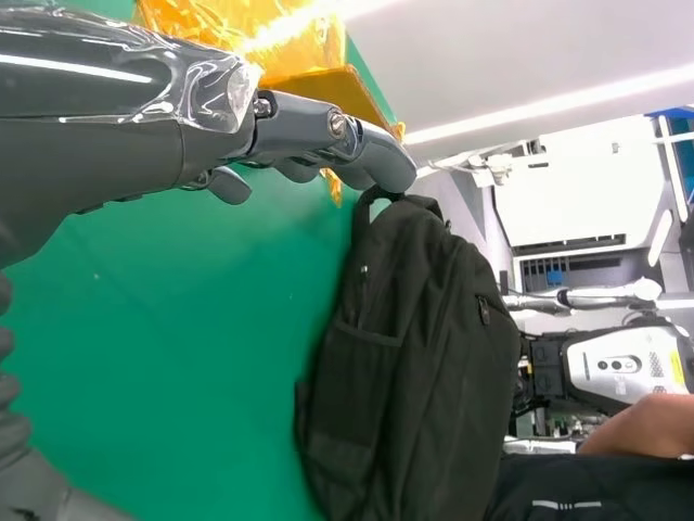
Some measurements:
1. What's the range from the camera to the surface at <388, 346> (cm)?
53 cm
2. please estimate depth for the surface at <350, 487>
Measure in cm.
47 cm
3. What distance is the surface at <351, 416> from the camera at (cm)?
49 cm
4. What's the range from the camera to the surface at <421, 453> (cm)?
48 cm
